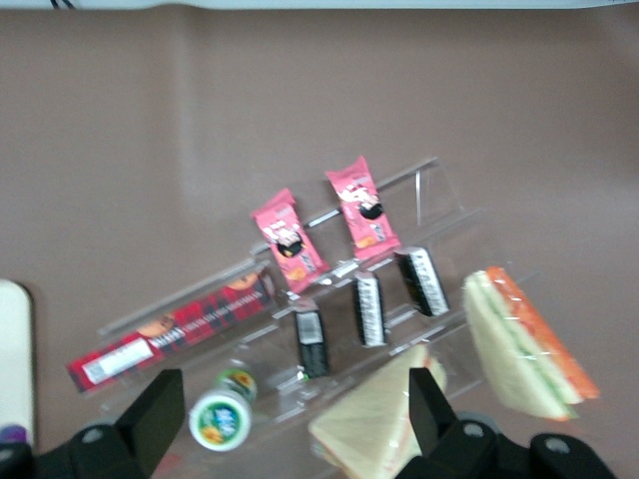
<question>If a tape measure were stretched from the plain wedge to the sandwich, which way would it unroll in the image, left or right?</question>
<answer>right</answer>
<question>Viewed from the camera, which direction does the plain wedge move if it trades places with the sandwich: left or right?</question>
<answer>right</answer>
